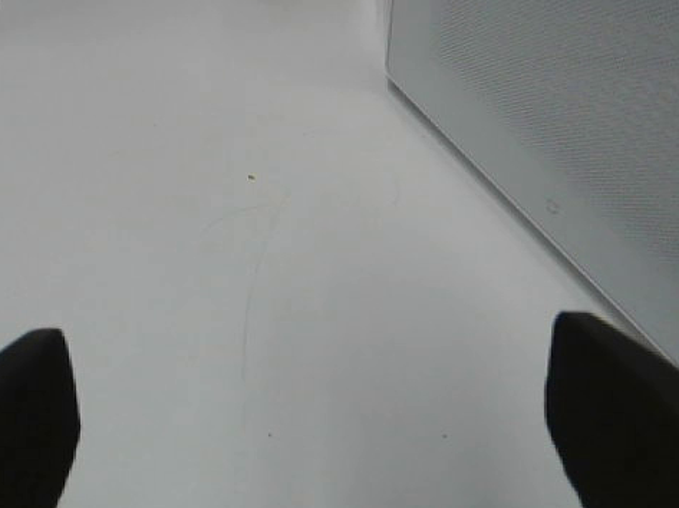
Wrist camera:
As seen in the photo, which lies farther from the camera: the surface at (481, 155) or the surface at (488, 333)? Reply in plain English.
The surface at (481, 155).
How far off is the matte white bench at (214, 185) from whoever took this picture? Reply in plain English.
Maybe 19.0 in.
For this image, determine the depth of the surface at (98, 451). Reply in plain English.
14.6 in, roughly.
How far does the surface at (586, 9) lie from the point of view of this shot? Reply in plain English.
Roughly 13.5 in.
